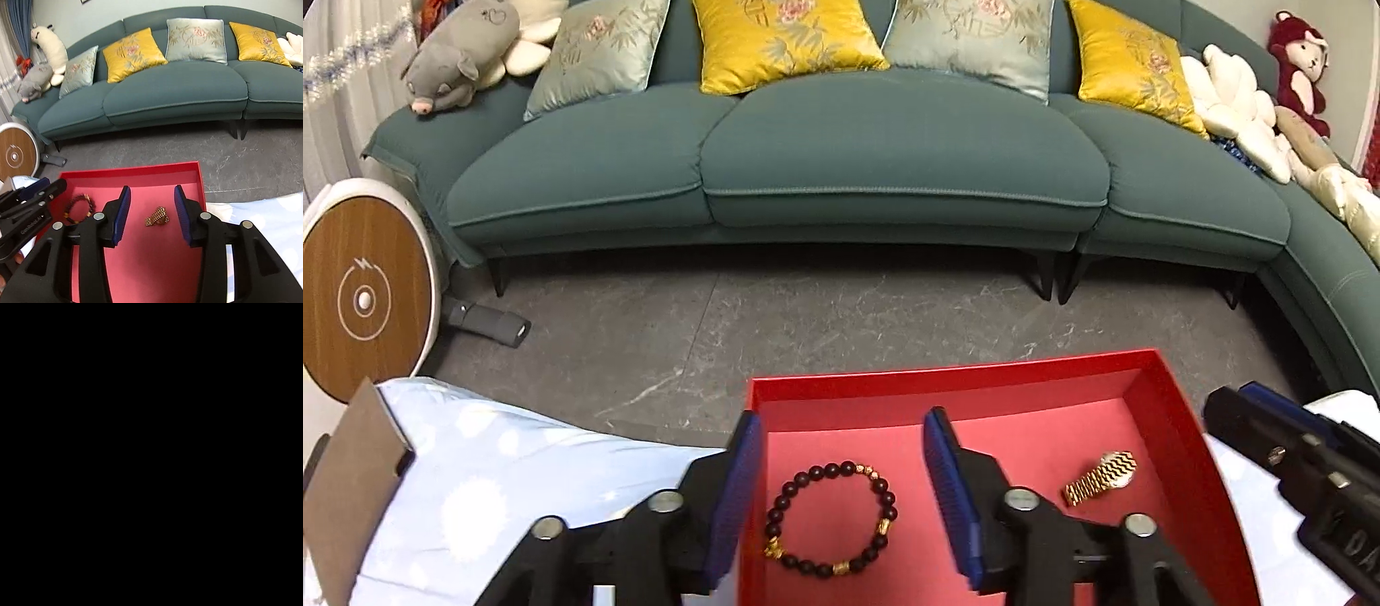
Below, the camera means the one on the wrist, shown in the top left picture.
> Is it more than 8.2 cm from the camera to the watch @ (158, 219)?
yep
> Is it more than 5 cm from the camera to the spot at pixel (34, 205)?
yep
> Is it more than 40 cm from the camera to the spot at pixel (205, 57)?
yep
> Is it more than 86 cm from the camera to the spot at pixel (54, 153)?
yep
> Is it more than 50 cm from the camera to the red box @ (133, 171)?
nope
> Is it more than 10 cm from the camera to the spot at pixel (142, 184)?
yep
